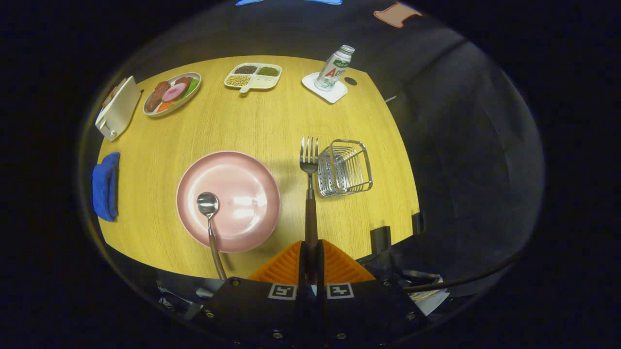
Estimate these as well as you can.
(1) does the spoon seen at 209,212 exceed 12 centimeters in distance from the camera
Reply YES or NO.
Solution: YES
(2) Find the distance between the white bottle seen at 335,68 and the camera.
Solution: approx. 32.4 centimeters
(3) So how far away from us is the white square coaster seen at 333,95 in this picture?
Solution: approx. 43.5 centimeters
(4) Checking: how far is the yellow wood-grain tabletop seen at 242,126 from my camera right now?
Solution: approx. 31.6 centimeters
